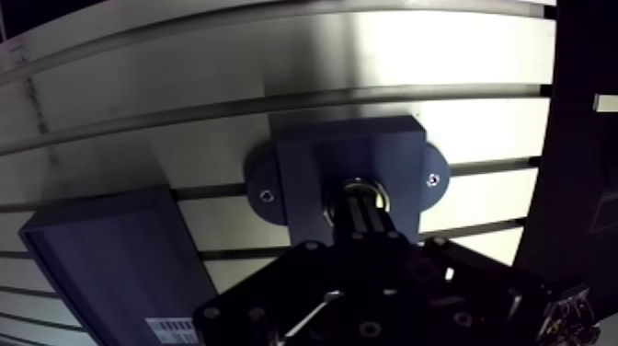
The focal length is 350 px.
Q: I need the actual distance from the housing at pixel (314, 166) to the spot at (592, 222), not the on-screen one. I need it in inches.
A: 80.2 in.
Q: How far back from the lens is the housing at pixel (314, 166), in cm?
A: 17.5 cm.
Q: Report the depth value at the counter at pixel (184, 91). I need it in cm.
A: 18.1 cm.
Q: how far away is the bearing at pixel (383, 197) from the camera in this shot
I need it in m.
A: 0.178 m.
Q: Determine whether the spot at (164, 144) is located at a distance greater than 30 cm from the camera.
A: No.
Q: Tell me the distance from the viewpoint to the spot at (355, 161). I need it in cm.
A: 17.4 cm.
